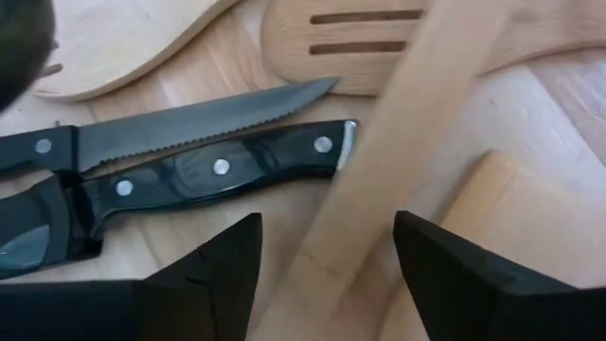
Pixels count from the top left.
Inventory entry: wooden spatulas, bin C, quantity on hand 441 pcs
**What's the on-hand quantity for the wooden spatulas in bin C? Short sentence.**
There are 441 pcs on hand.

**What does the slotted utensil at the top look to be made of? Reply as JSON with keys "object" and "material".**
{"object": "slotted utensil", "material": "wood"}

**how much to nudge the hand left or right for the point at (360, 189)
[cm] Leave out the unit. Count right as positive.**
0.9

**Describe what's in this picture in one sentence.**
Kitchen tools, including a serrated knife and several wooden utensils, lie on a pale wood-look surface, with dark gripper jaws at the bottom edge.

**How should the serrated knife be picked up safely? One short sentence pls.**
Grip it by the black handle and keep clear of the serrated edge.

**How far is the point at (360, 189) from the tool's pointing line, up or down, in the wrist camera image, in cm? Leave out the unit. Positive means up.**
1.3

